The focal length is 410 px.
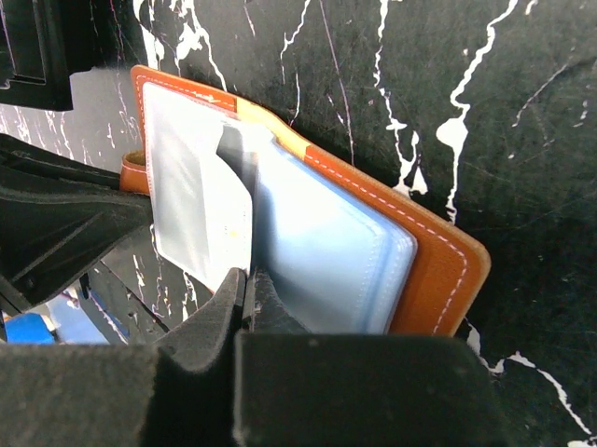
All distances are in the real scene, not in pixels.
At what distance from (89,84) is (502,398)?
0.866 feet

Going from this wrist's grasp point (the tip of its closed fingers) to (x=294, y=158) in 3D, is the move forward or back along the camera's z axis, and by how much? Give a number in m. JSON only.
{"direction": "back", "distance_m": 0.023}

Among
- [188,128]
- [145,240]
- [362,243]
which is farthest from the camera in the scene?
[145,240]

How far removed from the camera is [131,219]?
0.640 feet

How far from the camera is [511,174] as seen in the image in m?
0.092

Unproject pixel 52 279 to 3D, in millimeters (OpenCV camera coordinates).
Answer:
(-116, 27, 181)

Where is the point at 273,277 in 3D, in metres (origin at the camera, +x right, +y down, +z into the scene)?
(-0.009, 0.019, 0.141)

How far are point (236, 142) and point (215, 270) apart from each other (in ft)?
0.202

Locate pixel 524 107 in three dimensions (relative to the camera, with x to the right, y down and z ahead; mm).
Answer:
(46, -24, 86)

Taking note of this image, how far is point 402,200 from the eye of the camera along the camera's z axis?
0.104 m

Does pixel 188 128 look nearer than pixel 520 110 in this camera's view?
No

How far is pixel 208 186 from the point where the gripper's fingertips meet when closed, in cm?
4.0

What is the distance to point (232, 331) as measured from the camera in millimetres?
84

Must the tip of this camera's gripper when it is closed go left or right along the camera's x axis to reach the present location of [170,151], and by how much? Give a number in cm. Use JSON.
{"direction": "left", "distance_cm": 3.6}

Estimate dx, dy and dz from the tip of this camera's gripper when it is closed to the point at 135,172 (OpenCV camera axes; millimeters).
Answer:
(-58, -43, 38)

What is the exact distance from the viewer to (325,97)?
4.71 inches

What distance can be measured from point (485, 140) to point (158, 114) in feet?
0.409

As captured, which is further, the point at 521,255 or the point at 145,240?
the point at 145,240

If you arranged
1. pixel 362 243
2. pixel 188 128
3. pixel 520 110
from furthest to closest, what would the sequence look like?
pixel 188 128
pixel 362 243
pixel 520 110

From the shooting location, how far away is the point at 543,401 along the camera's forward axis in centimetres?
10.3

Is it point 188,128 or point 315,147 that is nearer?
point 315,147

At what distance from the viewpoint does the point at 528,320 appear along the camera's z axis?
0.099m

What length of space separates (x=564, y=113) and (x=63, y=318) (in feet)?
2.071

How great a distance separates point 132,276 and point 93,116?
0.396 ft

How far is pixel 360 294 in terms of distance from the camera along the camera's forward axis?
116 mm

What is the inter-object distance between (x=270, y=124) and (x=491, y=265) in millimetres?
76

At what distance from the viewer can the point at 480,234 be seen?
0.101m
